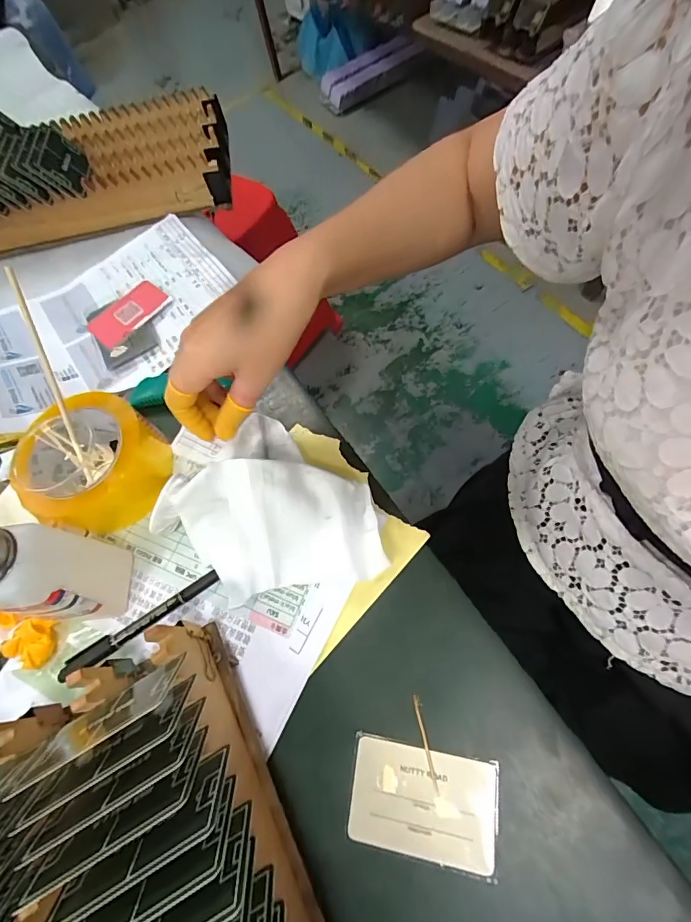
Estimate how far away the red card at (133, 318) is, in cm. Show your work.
Edge pixels: (96, 339), (158, 287)
True span ≈ 8.9 cm
Span in pixels = √((158 - 96)² + (339 - 287)²) = 81 px
Focal length ≈ 430 px
Distance = focal length · true span / span in pixels = 430 · 8.9 / 81 = 47.2 cm
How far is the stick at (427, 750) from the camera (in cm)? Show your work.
Edge pixels: (414, 694), (437, 795)
True span ≈ 6.6 cm
Span in pixels = √((437 - 414)² + (795 - 694)²) = 104 px
Distance = focal length · true span / span in pixels = 430 · 6.6 / 104 = 27.3 cm
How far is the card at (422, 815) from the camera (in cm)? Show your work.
Edge pixels: (351, 790), (498, 823)
True span ≈ 9.2 cm
Span in pixels = √((498 - 351)² + (823 - 790)²) = 151 px
Distance = focal length · true span / span in pixels = 430 · 9.2 / 151 = 26.2 cm
